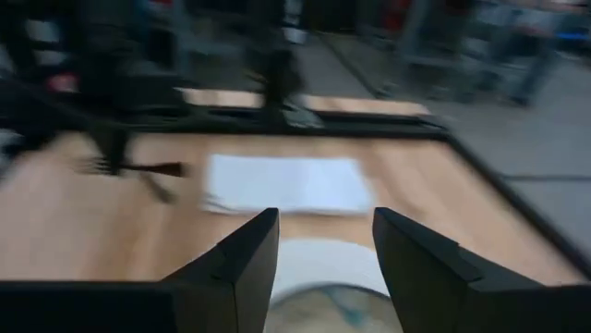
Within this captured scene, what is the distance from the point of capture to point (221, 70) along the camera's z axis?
282.3cm

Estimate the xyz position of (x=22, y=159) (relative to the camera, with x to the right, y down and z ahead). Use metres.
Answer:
(-0.382, -0.011, 0.412)

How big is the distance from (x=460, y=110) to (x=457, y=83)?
0.522 metres

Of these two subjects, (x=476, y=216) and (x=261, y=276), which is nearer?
(x=261, y=276)

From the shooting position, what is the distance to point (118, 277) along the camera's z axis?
11.75 inches

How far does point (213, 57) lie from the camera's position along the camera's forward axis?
3016 millimetres

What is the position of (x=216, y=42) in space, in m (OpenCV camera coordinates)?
(-0.759, -1.177, 2.796)

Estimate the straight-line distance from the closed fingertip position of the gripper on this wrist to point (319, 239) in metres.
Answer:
0.276

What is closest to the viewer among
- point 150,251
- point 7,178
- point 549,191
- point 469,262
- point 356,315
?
point 469,262

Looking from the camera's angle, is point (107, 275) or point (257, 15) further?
point (257, 15)

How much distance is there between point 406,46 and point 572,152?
5.679 feet

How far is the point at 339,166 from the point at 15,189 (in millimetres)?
438

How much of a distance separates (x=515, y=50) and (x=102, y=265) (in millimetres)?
3938

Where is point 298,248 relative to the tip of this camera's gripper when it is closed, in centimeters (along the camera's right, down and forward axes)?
(-0.9, 7.7, 24.7)

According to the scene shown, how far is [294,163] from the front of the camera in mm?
485

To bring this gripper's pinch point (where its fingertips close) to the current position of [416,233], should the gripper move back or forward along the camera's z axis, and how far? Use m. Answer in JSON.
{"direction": "back", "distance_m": 0.027}

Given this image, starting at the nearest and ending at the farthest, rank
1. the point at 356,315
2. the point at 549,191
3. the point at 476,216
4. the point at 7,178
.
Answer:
1. the point at 356,315
2. the point at 7,178
3. the point at 476,216
4. the point at 549,191

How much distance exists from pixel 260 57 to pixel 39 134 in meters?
0.345

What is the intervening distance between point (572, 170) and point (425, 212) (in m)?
2.743

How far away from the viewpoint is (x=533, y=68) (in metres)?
3.059

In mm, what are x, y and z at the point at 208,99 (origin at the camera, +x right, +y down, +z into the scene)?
(-188, -144, 630)

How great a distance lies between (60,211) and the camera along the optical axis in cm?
35.2

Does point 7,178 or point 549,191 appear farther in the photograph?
point 549,191

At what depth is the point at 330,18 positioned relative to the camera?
399.7cm

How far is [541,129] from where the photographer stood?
287.8 centimetres

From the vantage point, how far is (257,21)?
0.445 meters

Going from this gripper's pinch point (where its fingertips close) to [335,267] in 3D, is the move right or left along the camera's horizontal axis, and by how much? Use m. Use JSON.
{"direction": "right", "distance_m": 0.033}
